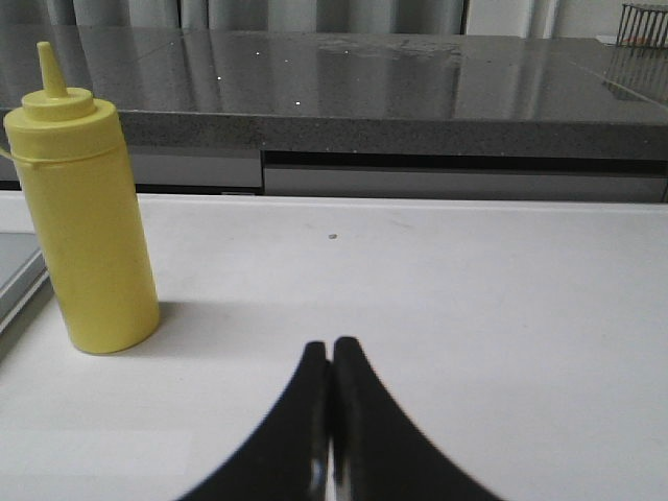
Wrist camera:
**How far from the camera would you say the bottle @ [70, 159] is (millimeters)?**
I'd estimate 289 mm.

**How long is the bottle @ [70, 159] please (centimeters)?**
It's 19.7 cm long.

